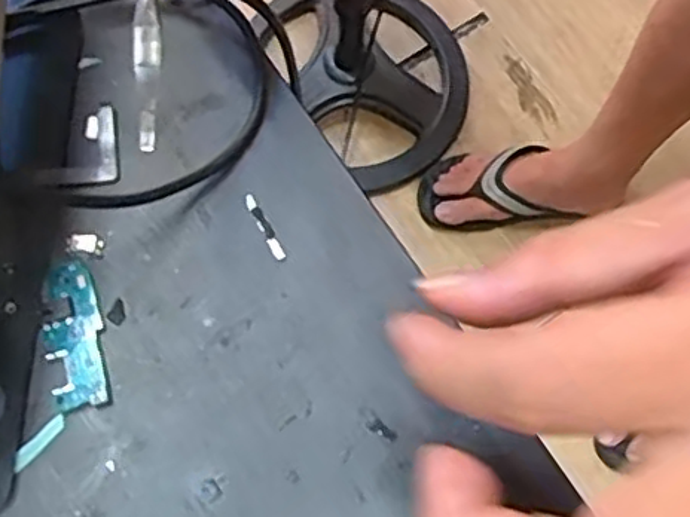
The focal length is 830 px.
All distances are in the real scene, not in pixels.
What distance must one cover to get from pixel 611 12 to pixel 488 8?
0.173m

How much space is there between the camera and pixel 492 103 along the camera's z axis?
3.742 ft

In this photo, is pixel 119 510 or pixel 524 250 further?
pixel 119 510

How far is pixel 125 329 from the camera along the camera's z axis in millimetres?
251

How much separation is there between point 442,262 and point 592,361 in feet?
3.004

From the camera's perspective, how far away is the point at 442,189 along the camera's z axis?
1074mm

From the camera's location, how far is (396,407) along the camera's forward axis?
0.248m

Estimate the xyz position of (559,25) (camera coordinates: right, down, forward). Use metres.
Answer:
(0.303, -0.328, 1.171)

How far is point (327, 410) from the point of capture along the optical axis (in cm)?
24.6

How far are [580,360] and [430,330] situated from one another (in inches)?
1.72

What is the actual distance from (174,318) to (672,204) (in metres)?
0.144

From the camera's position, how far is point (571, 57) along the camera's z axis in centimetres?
115.7

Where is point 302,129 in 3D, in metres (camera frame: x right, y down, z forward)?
(-0.014, -0.043, 0.279)

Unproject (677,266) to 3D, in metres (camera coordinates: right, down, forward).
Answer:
(0.077, 0.002, 0.193)

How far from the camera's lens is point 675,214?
19.5 cm

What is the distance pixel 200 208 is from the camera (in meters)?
0.264

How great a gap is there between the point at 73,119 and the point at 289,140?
0.070m

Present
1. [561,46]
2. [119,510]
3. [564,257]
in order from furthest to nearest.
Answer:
[561,46] → [119,510] → [564,257]

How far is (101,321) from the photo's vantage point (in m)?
0.249

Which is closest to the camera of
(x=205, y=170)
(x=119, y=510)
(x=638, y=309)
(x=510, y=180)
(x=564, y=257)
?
(x=638, y=309)

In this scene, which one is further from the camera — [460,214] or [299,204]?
[460,214]

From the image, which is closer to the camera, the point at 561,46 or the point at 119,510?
the point at 119,510

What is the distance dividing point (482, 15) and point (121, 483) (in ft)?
3.486
